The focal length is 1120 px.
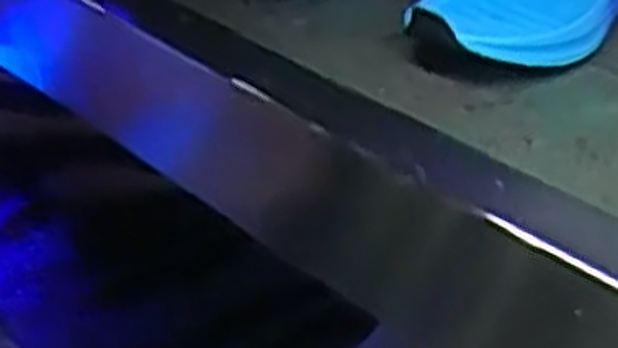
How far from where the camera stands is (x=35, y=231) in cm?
141.3

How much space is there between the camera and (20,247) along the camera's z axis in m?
1.388

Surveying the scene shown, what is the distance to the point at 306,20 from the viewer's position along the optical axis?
69.7cm

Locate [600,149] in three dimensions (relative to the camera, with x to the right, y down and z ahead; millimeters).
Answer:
(143, -12, 539)

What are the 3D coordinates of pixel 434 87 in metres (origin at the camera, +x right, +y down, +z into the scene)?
(0.068, -0.047, 0.609)

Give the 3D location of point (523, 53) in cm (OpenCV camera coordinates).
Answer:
(11.8, -6.6, 60.6)

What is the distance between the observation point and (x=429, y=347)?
3.343 feet

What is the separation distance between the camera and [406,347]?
103.4 cm

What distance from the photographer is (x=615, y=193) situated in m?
0.507

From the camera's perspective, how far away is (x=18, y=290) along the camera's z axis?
53.02 inches

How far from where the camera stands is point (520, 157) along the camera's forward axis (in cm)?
54.1

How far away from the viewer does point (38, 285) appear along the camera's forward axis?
4.414 ft
